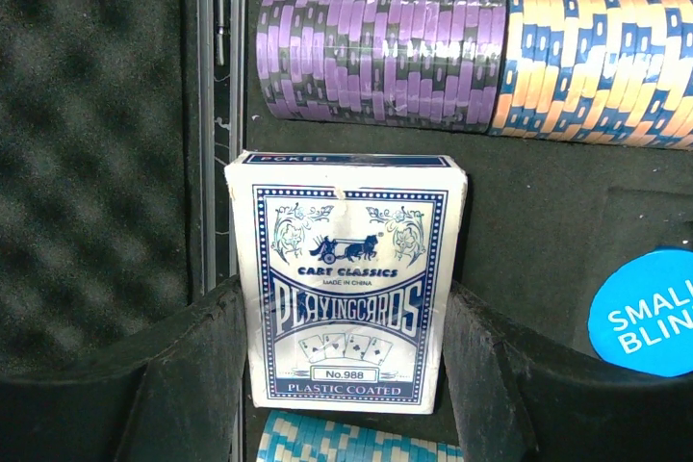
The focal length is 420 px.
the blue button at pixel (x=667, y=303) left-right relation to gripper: Right.
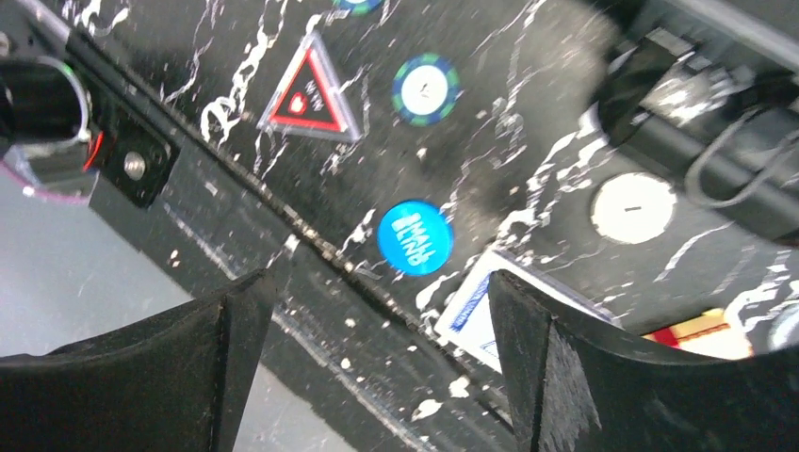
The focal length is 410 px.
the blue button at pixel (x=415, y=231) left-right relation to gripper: Right.
